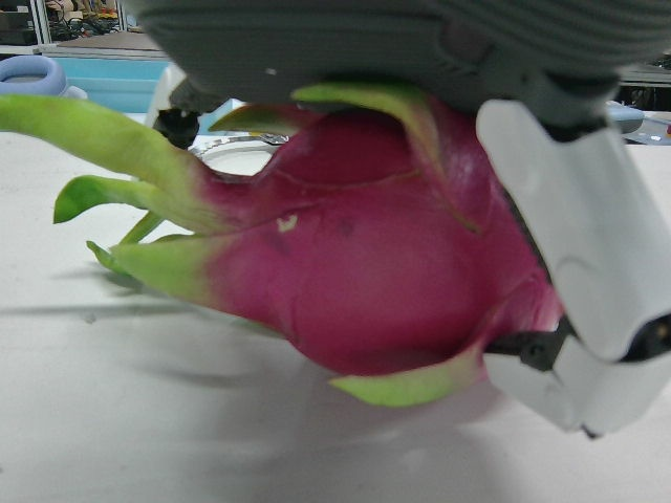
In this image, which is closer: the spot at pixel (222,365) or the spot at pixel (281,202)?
The spot at pixel (281,202).

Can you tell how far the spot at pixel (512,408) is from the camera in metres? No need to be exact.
0.17 m.

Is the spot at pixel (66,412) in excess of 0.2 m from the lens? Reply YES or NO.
NO.

